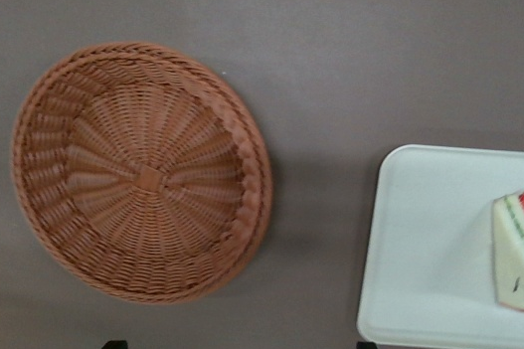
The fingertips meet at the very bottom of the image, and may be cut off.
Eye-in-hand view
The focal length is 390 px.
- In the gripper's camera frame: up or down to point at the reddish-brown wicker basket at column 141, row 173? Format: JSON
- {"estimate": "up"}
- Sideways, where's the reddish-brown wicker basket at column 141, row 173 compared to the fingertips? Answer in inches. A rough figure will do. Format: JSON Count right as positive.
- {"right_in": -6}
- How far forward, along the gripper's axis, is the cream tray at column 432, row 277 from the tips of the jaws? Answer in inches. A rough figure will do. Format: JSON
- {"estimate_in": 13}
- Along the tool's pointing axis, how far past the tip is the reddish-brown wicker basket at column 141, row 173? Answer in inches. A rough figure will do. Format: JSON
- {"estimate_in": 12}
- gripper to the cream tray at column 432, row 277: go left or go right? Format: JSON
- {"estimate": "right"}
